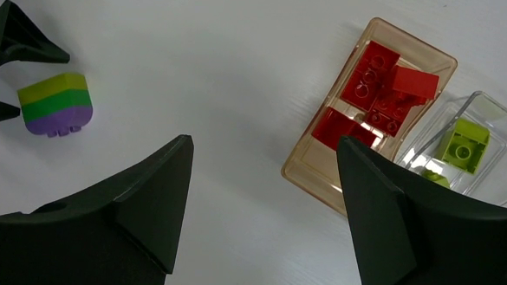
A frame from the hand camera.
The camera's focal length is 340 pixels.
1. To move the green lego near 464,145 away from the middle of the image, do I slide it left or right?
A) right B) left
A
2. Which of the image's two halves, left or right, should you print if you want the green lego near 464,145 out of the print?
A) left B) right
A
